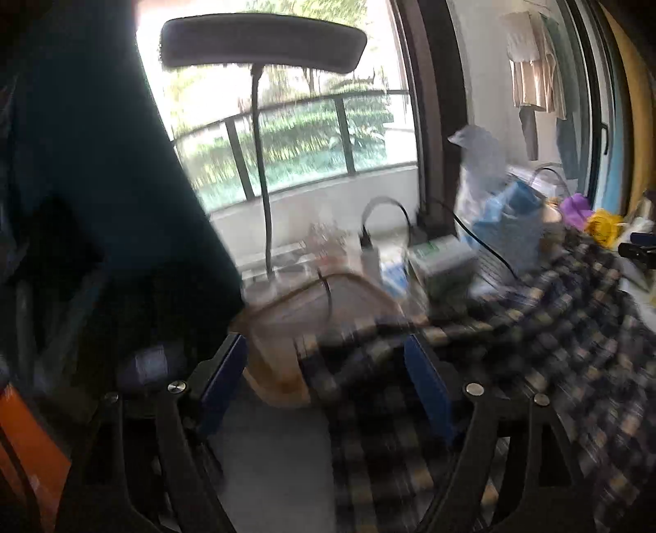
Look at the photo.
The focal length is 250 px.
Any idea how far the tan lidded tub at x=311, y=303 is from the plaid pants at x=512, y=349? Answer in mm. Answer in a sentence.
I get 231 mm.
Any idea how far the point at x=429, y=271 is from the point at x=223, y=288? Answer in mm. Answer in a sentence.
I get 227 mm.
Any idea how far the point at x=472, y=341 is from the point at x=130, y=172? Answer in mm. Answer in a sentence.
I get 367 mm.
